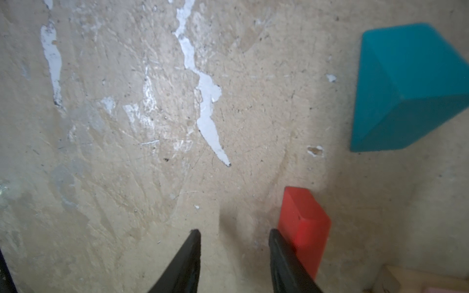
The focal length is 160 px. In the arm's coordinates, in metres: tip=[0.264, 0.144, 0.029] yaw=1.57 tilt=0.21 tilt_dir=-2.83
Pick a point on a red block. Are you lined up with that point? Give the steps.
Red block: pixel (302, 228)
Where the gripper would land: (234, 215)
Error right in the image ≈ 0.034 m
Error up in the image ≈ 0.018 m (measured parallel to the ground, though from here the point appears below the landing spot)
Image right, in the arm's axes = (cos(yaw), sin(yaw)) = (cos(1.57), sin(1.57)) = (0.001, 1.000)
Image up, in the arm's axes = (-sin(yaw), cos(yaw)) = (-1.000, 0.001)
Move = error right × image right + error up × image up = 0.034 × (0.001, 1.000) + 0.018 × (-1.000, 0.001) = (-0.018, 0.034) m
Target = tip + move = (0.264, 0.144) + (-0.018, 0.034) = (0.246, 0.178) m
Distance to move = √((-0.018)² + 0.034²) = 0.038 m
Lined up (within 0.02 m)? 0.038 ≥ 0.02, so no
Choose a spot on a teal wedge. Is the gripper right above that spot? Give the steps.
Teal wedge: pixel (406, 88)
Where the gripper would land: (234, 215)
Error right in the image ≈ 0.071 m
Error up in the image ≈ 0.077 m
Image right, in the arm's axes = (cos(yaw), sin(yaw)) = (cos(1.57), sin(1.57)) = (0.001, 1.000)
Image up, in the arm's axes = (-sin(yaw), cos(yaw)) = (-1.000, 0.001)
Move = error right × image right + error up × image up = 0.071 × (0.001, 1.000) + 0.077 × (-1.000, 0.001) = (-0.077, 0.071) m
Target = tip + move = (0.264, 0.144) + (-0.077, 0.071) = (0.187, 0.215) m
Distance to move = √((-0.077)² + 0.071²) = 0.105 m
Lined up (within 0.02 m)? 0.105 ≥ 0.02, so no
